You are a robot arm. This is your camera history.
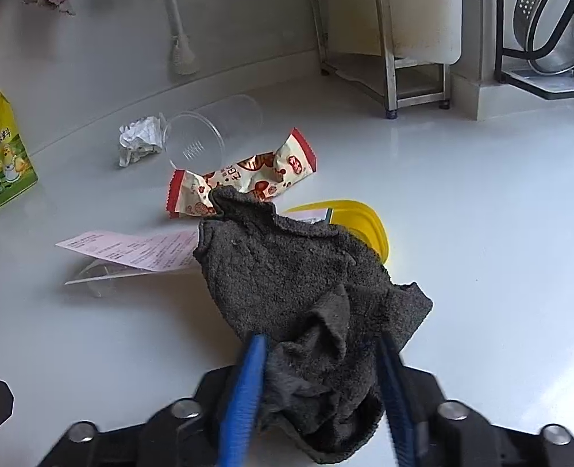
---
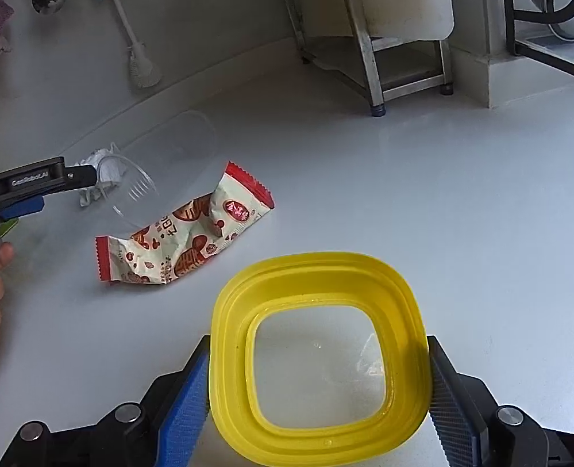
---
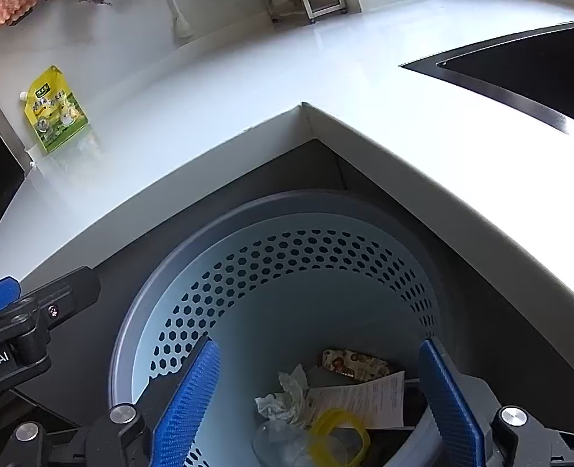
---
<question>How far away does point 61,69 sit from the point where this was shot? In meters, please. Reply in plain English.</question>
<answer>It's 0.62 m away.</answer>
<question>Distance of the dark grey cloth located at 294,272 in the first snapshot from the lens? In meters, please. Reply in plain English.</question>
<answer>0.15 m or so.</answer>
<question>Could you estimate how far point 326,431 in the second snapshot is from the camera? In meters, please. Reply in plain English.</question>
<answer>Its depth is about 0.10 m.</answer>
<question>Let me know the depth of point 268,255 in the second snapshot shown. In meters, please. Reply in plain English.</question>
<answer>I'd estimate 0.20 m.</answer>
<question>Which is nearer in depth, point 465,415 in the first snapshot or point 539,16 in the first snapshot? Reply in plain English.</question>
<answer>Looks like point 465,415 in the first snapshot.</answer>
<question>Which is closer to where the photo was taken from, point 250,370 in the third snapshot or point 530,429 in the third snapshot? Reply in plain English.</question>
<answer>Point 530,429 in the third snapshot, I think.</answer>
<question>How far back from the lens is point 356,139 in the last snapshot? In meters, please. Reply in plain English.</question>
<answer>About 0.22 m from the camera.</answer>
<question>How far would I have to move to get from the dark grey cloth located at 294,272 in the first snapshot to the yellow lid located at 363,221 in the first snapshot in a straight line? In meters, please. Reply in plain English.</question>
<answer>Best guess: 0.08 m.</answer>
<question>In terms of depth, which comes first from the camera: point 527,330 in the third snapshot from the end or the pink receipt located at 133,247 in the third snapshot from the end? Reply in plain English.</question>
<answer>Should be point 527,330 in the third snapshot from the end.</answer>
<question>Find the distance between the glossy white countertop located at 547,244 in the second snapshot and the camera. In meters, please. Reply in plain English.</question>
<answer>Depth: 0.14 m.</answer>
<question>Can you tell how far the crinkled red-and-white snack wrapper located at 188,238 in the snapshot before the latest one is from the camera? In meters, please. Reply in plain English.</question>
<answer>That's 0.21 m.</answer>
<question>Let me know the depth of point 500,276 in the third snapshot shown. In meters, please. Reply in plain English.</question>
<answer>That's 0.14 m.</answer>
